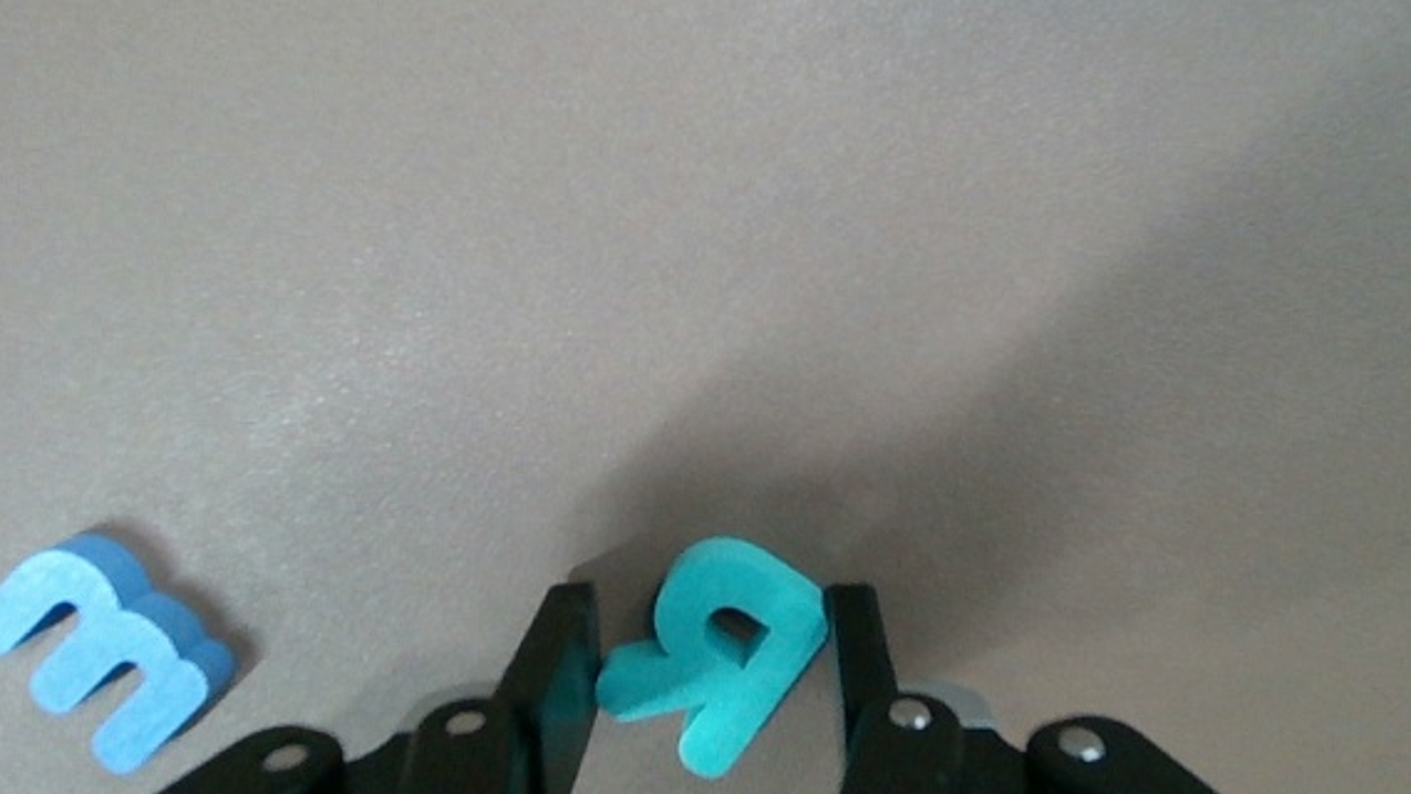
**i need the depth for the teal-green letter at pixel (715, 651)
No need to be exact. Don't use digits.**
Fifteen centimetres.

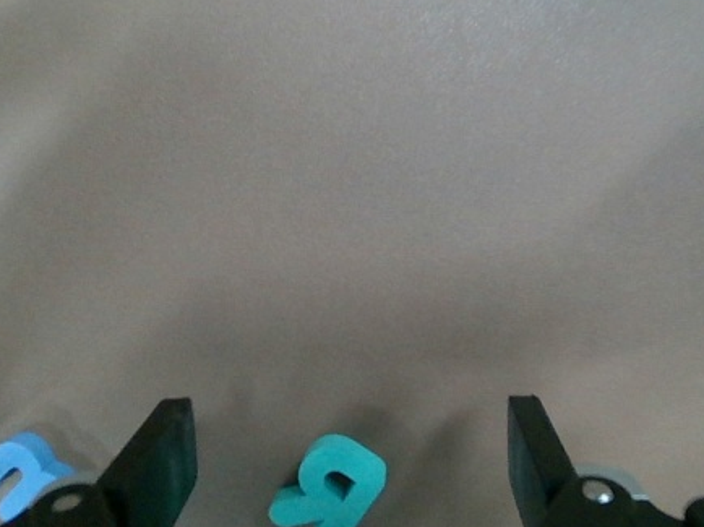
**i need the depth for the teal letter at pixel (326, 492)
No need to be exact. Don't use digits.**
Twenty centimetres.

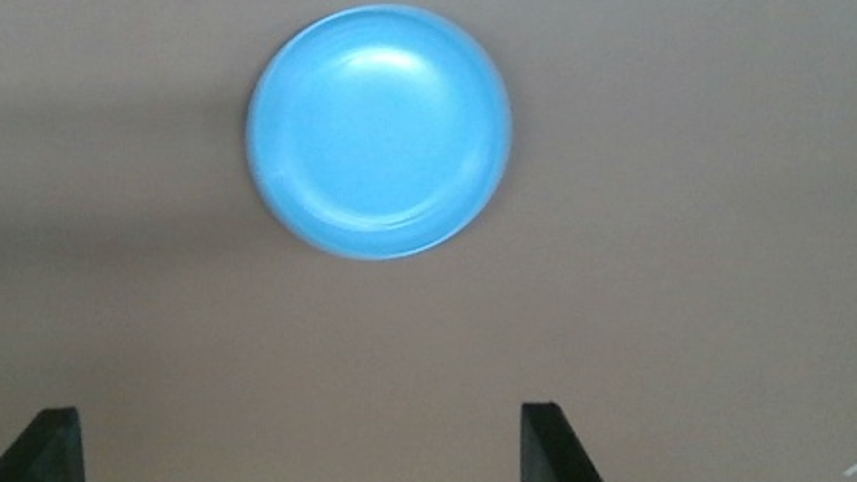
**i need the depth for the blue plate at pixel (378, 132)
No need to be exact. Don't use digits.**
Fifty-nine centimetres.

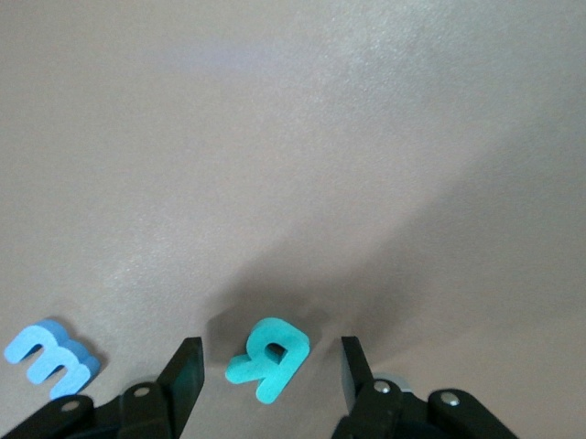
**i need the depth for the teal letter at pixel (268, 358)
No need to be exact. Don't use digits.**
Fifteen centimetres.

